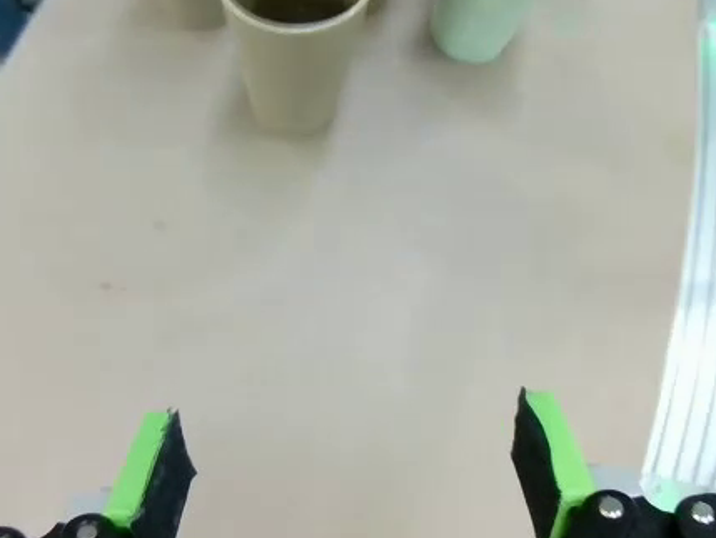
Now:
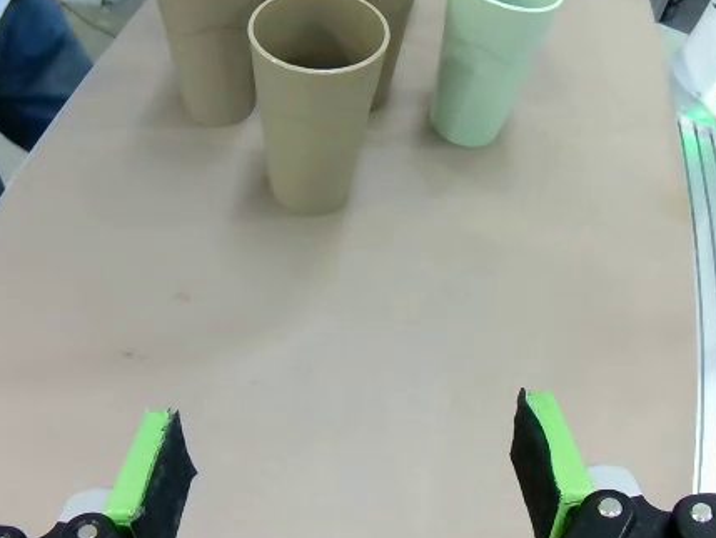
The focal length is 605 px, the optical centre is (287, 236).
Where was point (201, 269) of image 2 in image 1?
[178, 197]
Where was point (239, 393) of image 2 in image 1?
[212, 329]
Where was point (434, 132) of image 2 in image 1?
[434, 44]
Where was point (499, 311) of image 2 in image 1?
[479, 254]
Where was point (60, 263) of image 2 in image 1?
[39, 188]
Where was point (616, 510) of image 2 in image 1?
on the gripper
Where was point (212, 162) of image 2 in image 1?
[193, 74]
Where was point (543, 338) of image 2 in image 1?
[520, 286]
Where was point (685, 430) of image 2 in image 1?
[649, 395]
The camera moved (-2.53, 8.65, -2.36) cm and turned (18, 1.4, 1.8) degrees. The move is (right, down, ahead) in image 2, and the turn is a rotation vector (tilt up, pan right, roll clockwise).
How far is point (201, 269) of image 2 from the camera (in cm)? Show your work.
Match in image 1: (178, 197)
Lens distortion: small
With the camera's turn undone = (178, 197) rotated by (-18, -1.4, -1.8) degrees = (161, 394)
Disparity in y = 394 - 269 = 125 px
Pixels from centre = 394 - 236 = 158 px
Depth = (focal length * move down - pixels from centre * move ahead) / disparity = (605 * 8.65 - 158 * (-2.36)) / 125 = (5233.25 - (-372.88)) / 125 = 5606.13 / 125 = 44.8 cm
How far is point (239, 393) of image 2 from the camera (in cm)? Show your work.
Match in image 1: (212, 329)
Lens distortion: small
With the camera's turn undone = (212, 329) rotated by (-18, -1.4, -1.8) degrees = (194, 544)
Disparity in y = 544 - 393 = 151 px
Pixels from centre = 544 - 236 = 308 px
Depth = (focal length * move down - pixels from centre * move ahead) / disparity = (605 * 8.65 - 308 * (-2.36)) / 151 = (5233.25 - (-726.88)) / 151 = 5960.13 / 151 = 39.5 cm
